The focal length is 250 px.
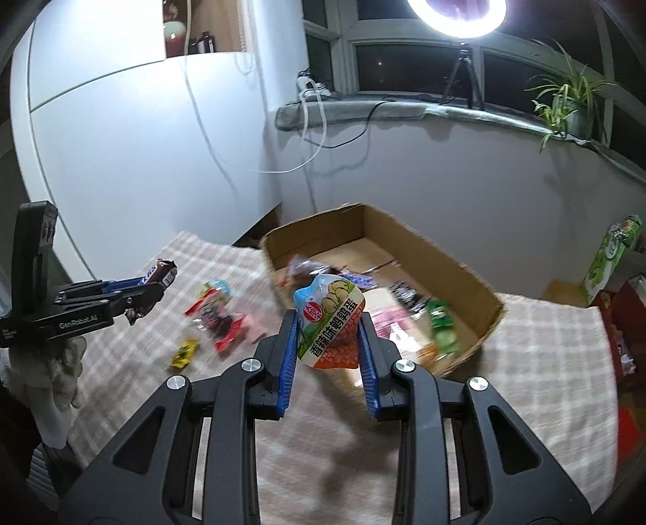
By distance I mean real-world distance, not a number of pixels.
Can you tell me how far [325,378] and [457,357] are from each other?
0.443 ft

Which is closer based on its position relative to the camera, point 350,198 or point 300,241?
point 300,241

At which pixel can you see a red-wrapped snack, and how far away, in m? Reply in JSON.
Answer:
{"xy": [215, 318], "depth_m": 0.260}

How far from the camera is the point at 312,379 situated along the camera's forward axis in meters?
0.224

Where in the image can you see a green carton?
[611, 258]

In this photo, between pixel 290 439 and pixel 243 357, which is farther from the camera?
pixel 243 357

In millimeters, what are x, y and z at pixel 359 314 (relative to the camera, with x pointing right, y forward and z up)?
(15, 108, -26)

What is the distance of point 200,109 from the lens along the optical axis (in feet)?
1.477

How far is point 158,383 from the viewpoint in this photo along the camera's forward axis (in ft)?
0.700

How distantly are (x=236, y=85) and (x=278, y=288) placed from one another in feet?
1.924

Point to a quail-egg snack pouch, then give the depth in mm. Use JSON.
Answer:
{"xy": [330, 323], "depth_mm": 106}

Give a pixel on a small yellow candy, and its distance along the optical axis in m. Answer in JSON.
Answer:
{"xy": [185, 354], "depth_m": 0.243}

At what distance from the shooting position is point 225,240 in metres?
0.638

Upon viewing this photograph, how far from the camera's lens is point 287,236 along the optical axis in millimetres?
339

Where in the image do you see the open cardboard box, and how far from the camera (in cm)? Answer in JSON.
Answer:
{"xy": [475, 281], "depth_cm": 22.1}

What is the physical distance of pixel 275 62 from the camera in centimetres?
60.2

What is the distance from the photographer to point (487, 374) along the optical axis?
0.192 metres

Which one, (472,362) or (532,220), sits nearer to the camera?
(472,362)

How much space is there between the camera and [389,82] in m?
1.078

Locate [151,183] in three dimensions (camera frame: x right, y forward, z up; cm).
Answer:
(-34.7, 39.5, 14.4)

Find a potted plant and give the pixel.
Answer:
(569,108)

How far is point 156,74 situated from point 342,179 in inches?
22.44
